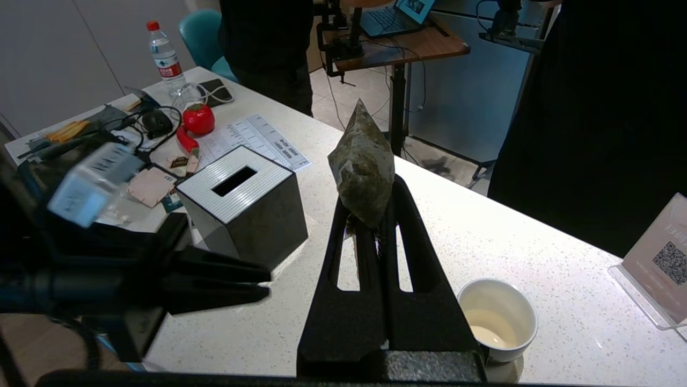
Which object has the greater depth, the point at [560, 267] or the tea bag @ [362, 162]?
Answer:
The point at [560, 267]
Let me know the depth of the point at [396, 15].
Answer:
150.7 cm
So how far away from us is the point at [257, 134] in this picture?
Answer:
90.3 cm
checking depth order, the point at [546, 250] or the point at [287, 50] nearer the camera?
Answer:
The point at [546, 250]
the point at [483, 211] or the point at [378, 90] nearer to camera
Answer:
The point at [483, 211]
